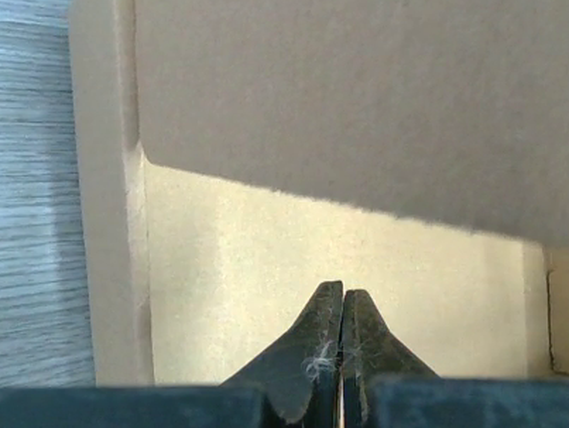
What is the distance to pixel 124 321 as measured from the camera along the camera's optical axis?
0.550 feet

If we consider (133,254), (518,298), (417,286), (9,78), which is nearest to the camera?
(133,254)

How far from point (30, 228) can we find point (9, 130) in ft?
0.10

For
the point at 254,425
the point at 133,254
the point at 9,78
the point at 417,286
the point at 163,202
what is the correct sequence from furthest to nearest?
the point at 417,286, the point at 163,202, the point at 9,78, the point at 133,254, the point at 254,425

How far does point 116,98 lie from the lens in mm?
162

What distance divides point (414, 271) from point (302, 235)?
0.07 meters

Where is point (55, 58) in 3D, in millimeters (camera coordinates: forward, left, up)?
(195, 76, 52)

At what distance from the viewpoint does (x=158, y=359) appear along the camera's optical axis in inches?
8.14

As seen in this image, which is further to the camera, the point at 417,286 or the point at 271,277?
the point at 417,286

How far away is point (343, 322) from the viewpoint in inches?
4.41

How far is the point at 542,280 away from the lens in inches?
13.12

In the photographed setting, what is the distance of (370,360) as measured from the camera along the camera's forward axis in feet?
0.29

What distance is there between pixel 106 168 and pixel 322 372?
112mm

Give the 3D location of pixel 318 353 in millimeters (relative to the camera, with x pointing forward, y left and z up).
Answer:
(94, -6, -24)

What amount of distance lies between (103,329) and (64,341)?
1.9 cm

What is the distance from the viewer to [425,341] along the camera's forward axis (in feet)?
0.89

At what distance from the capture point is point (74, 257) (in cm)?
19.5

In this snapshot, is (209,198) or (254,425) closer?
(254,425)

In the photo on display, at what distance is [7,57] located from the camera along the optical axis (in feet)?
0.62

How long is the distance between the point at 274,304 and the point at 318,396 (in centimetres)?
15.5

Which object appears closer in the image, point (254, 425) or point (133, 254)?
point (254, 425)

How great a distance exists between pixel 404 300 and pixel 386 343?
6.78 inches

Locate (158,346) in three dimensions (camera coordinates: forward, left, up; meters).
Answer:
(0.206, 0.045, -0.049)
